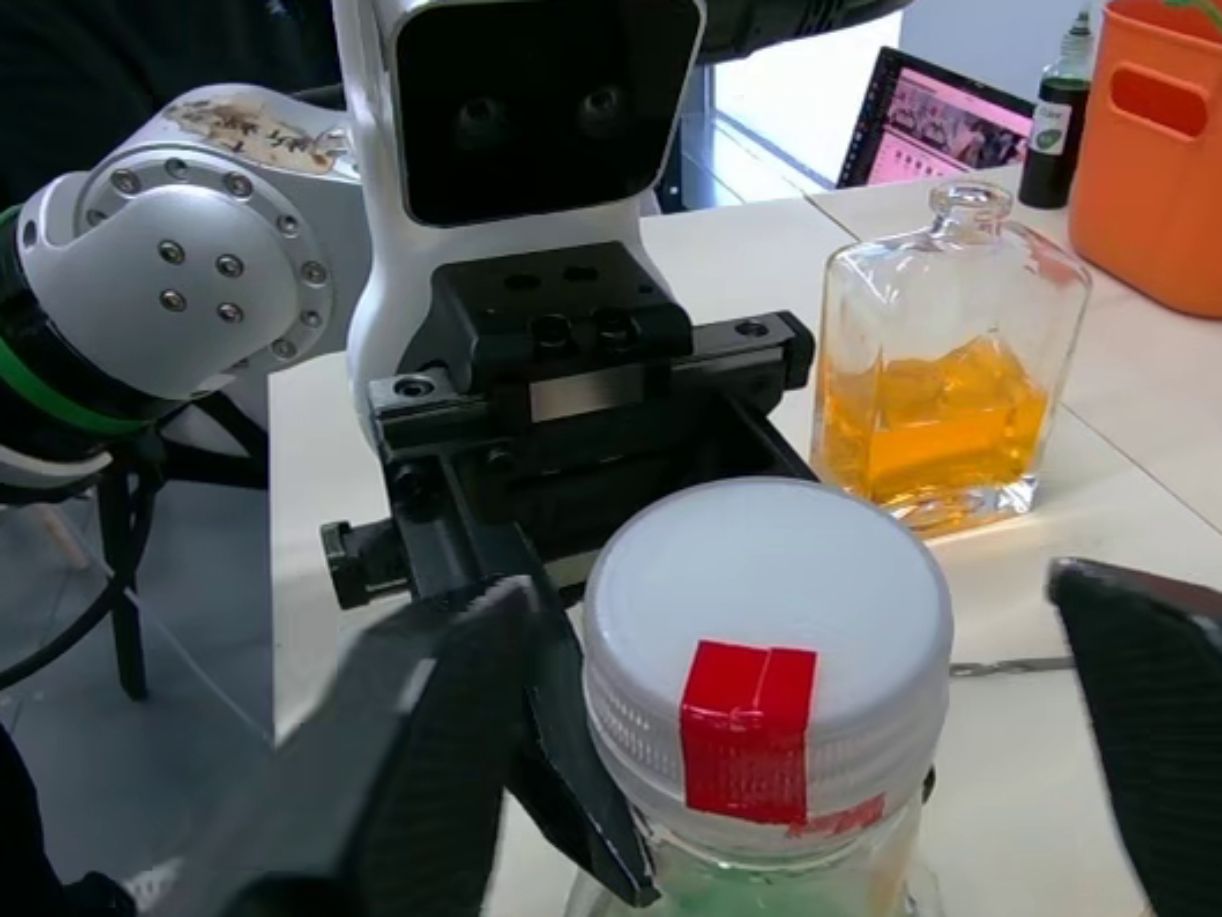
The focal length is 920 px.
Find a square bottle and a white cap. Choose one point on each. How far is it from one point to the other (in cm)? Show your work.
Square bottle: at (939, 400), depth ≈ 35.3 cm
White cap: at (768, 590), depth ≈ 8.5 cm
Difference across the image ≈ 10.0 cm
Depth difference = 35.3 - 8.5 = 26.8 cm
Total distance = √(difference across the image² + depth difference²) = √(10.0² + 26.8²) = 28.6 cm
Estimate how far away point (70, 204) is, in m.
0.199
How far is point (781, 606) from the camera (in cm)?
8.3
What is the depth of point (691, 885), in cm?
9.4
